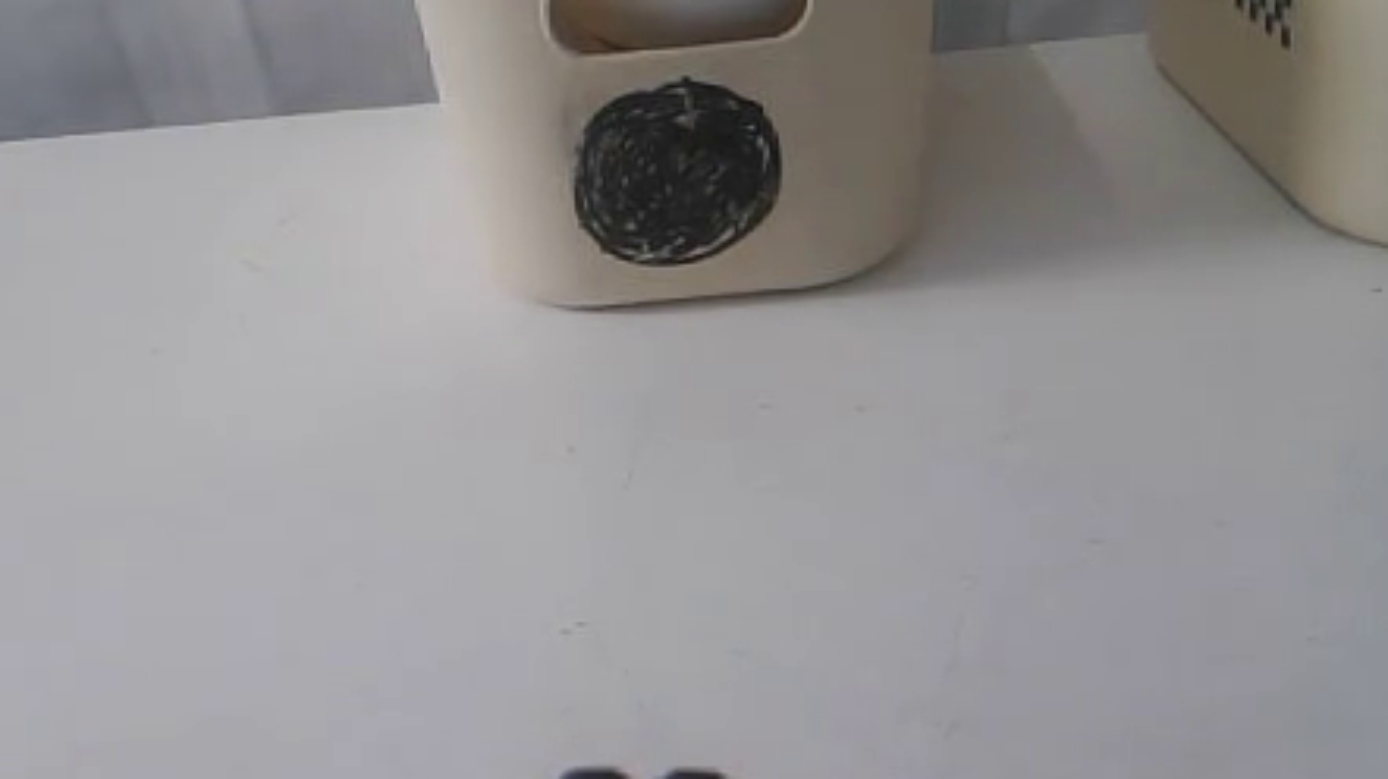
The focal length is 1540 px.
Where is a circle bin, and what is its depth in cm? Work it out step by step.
Position in the image: (667, 139)
Edges: (428, 47), (927, 47)
Size in the image = 927 - 428 = 499 px
True size ≈ 15.5 cm
Depth = focal length · true size / size in the image = 1540 · 15.5 / 499 = 47.8 cm
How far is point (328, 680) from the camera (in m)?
0.39
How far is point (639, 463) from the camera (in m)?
0.45
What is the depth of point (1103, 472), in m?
0.43
